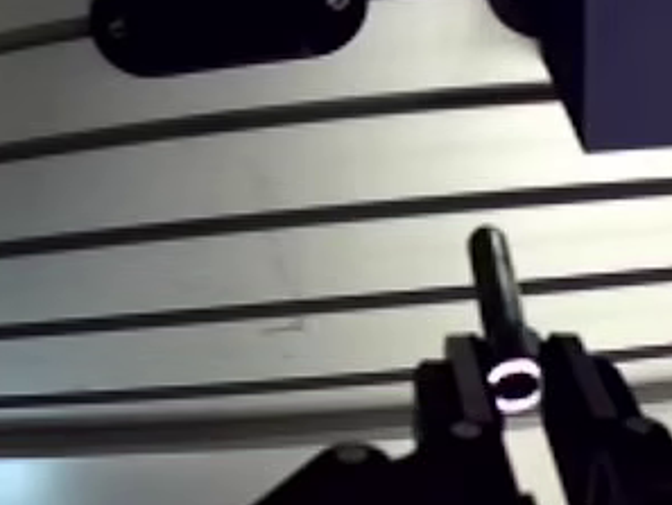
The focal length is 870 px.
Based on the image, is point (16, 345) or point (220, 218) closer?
point (220, 218)

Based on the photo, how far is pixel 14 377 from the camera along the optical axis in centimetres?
43.7

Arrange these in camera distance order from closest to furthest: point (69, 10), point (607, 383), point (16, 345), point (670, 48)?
1. point (607, 383)
2. point (670, 48)
3. point (69, 10)
4. point (16, 345)

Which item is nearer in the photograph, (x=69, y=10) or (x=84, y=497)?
(x=69, y=10)

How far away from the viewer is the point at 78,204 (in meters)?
0.37

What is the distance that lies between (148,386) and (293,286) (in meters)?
0.10

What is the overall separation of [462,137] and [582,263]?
8.7 centimetres

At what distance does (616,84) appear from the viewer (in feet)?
0.84

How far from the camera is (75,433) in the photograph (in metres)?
0.46

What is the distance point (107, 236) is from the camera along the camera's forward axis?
38.7 cm

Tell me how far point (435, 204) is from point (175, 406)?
18.0cm

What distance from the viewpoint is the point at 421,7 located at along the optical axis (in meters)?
0.32

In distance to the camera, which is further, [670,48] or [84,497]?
[84,497]

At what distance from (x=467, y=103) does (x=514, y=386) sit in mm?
199

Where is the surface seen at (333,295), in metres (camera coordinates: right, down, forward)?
(-0.001, 0.020, 0.400)

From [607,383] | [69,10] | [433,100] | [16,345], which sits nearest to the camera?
[607,383]

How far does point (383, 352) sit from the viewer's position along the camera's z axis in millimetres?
419

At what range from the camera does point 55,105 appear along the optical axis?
0.34 meters

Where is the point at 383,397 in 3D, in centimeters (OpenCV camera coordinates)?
(2.4, 7.4, 44.2)

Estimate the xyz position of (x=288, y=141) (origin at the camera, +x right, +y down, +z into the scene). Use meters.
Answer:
(-0.019, -0.045, 0.352)

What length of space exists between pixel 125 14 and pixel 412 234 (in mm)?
154

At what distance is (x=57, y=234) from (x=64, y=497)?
0.18m

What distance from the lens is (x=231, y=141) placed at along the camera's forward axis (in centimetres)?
35.2
